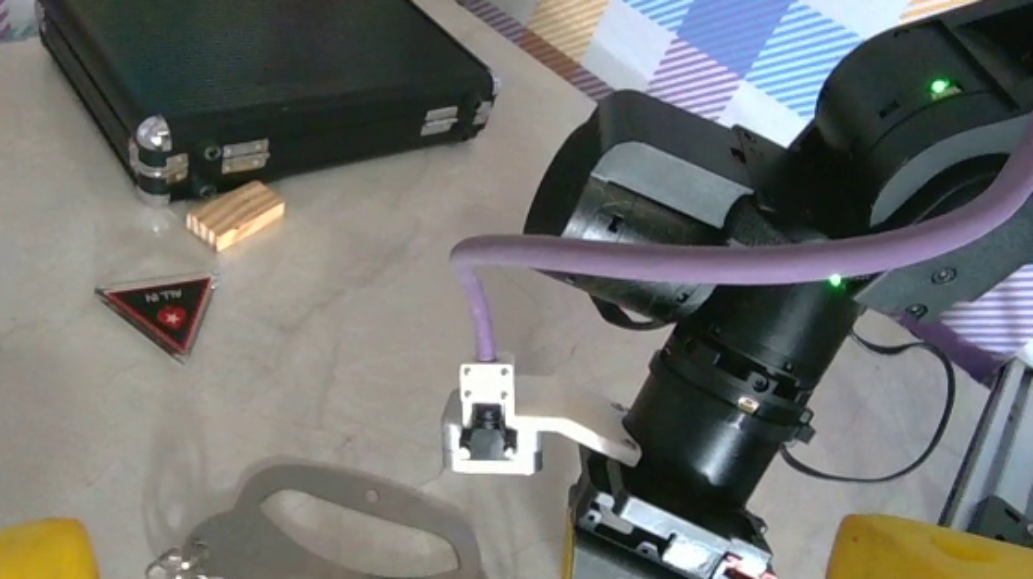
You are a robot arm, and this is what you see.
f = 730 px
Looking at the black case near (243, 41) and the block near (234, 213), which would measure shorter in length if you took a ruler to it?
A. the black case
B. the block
B.
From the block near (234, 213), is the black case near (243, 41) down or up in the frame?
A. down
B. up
B.
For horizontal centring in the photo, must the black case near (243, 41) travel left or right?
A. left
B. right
B.
